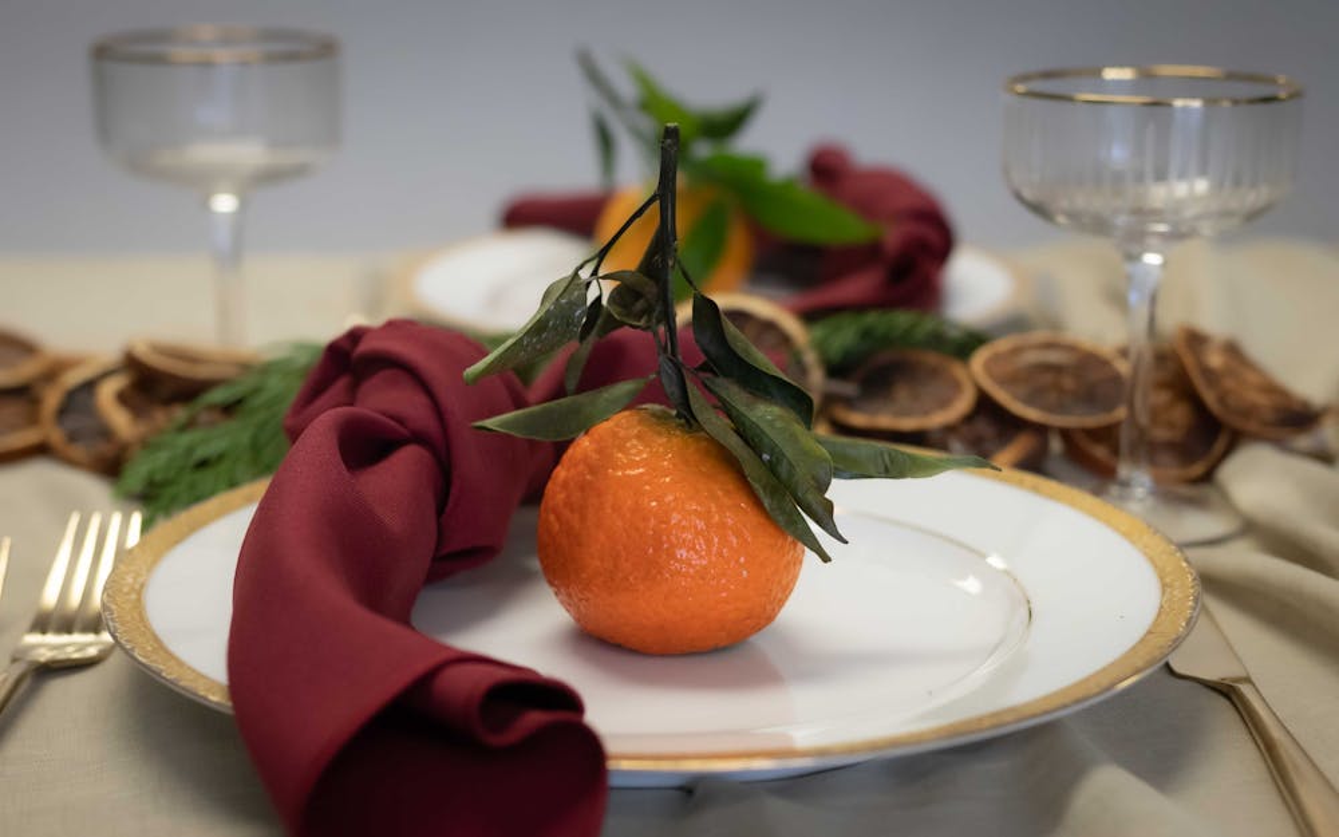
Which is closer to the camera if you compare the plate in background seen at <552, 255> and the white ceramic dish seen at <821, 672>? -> It looks like the white ceramic dish is nearer.
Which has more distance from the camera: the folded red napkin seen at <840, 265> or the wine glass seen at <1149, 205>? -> It's the folded red napkin.
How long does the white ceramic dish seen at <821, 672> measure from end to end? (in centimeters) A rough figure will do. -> Approximately 28 cm.
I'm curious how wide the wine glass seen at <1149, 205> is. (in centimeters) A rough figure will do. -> 9 cm, roughly.
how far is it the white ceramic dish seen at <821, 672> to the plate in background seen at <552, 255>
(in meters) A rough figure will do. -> Approximately 0.50 m.
